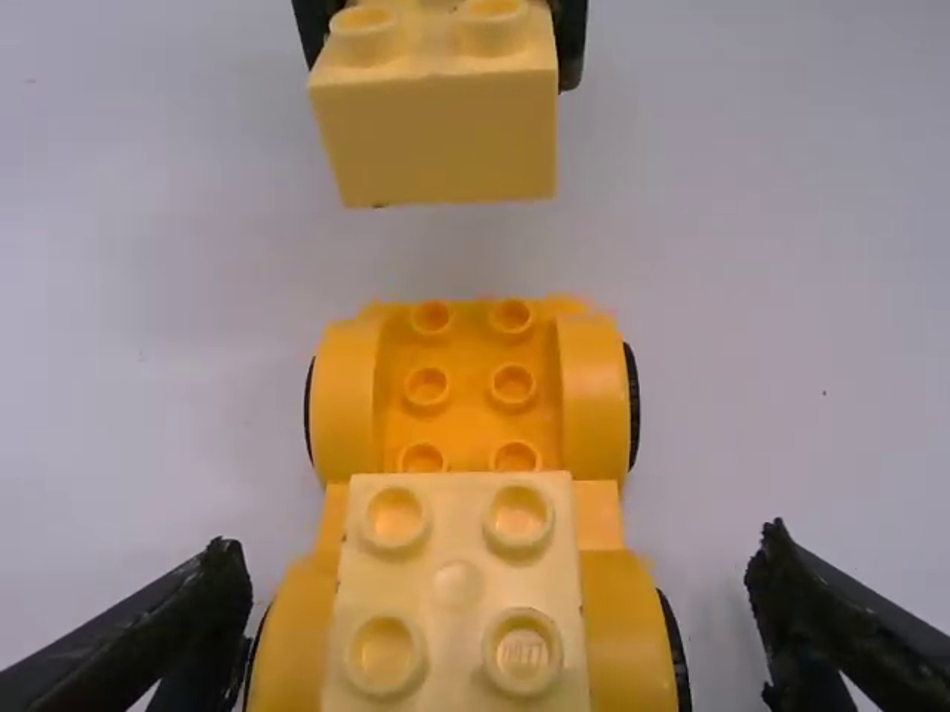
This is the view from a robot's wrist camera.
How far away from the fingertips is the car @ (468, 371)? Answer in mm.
37 mm.

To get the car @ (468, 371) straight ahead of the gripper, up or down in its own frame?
Up.

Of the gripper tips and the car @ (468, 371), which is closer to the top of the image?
The car @ (468, 371).

